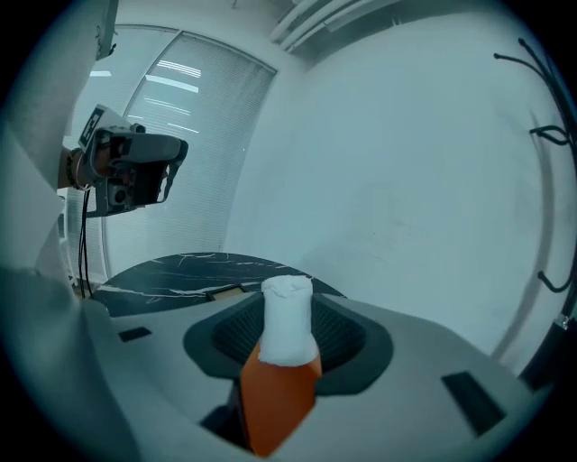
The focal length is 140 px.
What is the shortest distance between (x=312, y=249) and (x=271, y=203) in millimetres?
438

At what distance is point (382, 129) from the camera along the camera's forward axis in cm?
45.8

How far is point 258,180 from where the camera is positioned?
102.3cm

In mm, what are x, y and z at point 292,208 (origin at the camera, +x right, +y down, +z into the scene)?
(20, -128, 825)

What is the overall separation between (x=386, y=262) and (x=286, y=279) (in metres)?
0.490

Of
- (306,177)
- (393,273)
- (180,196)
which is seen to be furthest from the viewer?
(180,196)

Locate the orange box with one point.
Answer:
(274, 401)

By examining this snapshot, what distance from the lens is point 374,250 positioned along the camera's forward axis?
470 mm

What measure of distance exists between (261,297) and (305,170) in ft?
2.646

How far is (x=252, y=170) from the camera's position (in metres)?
1.066

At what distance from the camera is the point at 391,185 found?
0.435 metres

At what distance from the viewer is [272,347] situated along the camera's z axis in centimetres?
8.3

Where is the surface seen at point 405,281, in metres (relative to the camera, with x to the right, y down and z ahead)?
(0.392, 0.177, 0.361)

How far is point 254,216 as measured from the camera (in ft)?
3.366

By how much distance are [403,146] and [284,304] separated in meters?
0.664

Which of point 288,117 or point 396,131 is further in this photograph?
point 288,117

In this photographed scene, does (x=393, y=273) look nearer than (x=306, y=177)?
Yes

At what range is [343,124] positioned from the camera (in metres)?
0.634
